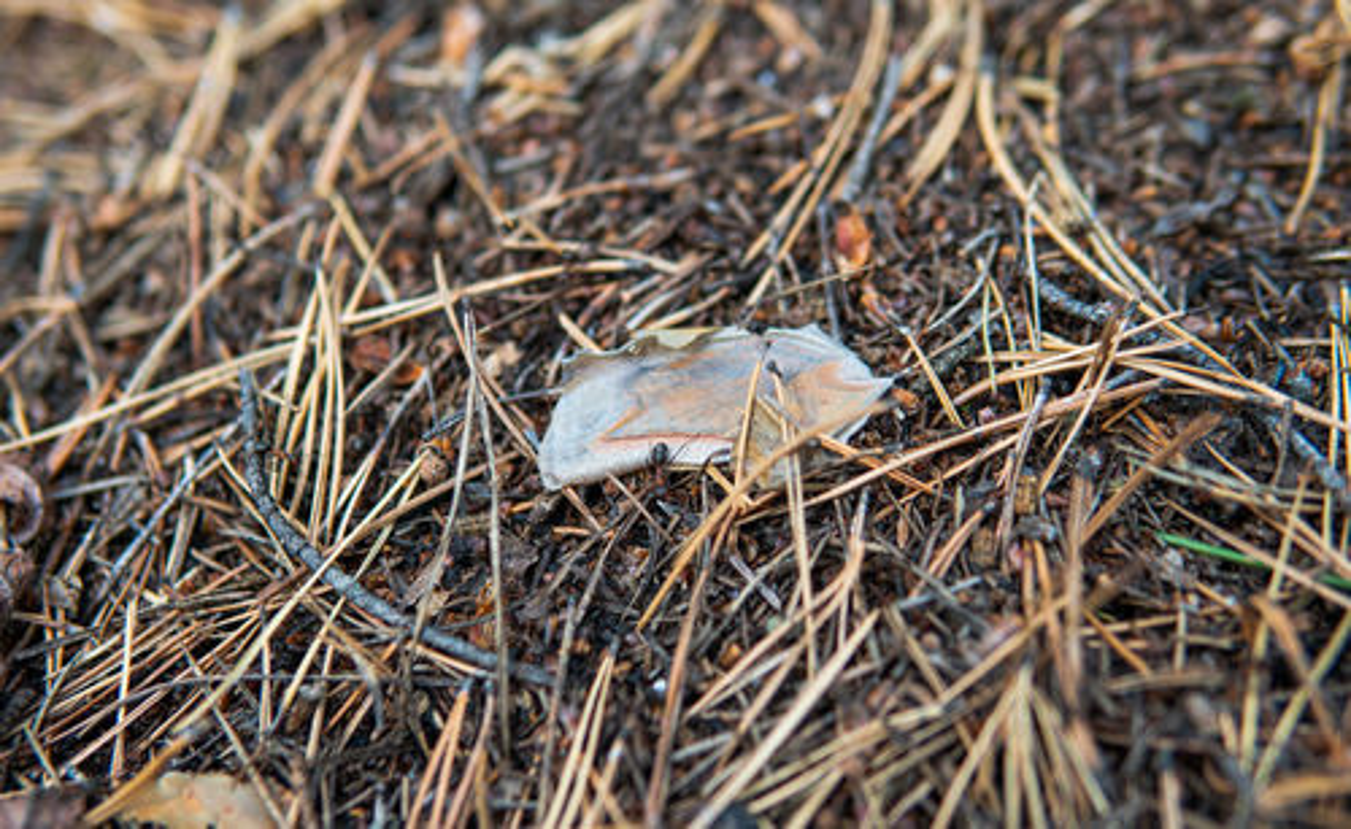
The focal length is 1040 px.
Work out how far the point at (x=22, y=419) is from the camera's viewpoint. approx. 19.0 centimeters
Can you tell how much farther the camera is from the point at (x=901, y=49) than from the small stick at (x=336, y=573)? approx. 5.1 centimeters
How far away from the viewer does the point at (x=1219, y=98) sit? approx. 19.7 centimeters
How far away from the viewer does the point at (x=666, y=166) sit? approx. 19.9 centimeters
What's the length of the vector from the point at (x=666, y=166) to the small stick at (x=336, y=573)? approx. 9.7 centimeters
